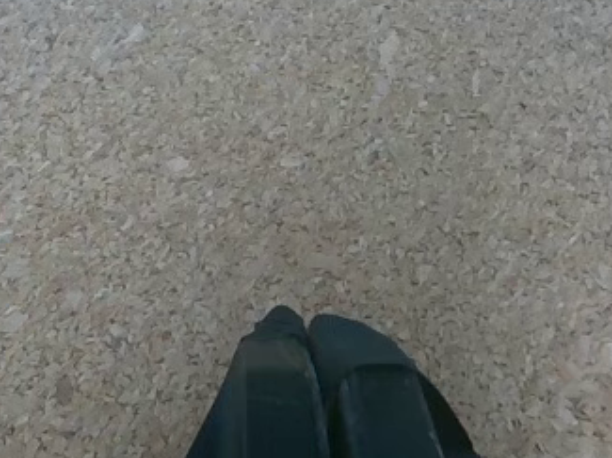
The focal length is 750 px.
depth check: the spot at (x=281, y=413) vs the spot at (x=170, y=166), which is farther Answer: Comparing the spot at (x=170, y=166) and the spot at (x=281, y=413), the more distant object is the spot at (x=170, y=166).
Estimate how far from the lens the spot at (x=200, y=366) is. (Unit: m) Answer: Measured from the camera, the spot at (x=200, y=366) is 0.103 metres away.
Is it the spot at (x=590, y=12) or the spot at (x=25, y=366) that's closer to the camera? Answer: Between the spot at (x=590, y=12) and the spot at (x=25, y=366), the lens is nearest to the spot at (x=25, y=366).
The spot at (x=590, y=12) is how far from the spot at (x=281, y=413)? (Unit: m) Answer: The distance of the spot at (x=281, y=413) from the spot at (x=590, y=12) is about 0.109 metres.
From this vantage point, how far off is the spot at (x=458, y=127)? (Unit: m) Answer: The distance from the camera to the spot at (x=458, y=127) is 0.129 metres.
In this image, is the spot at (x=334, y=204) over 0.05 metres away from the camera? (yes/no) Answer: yes
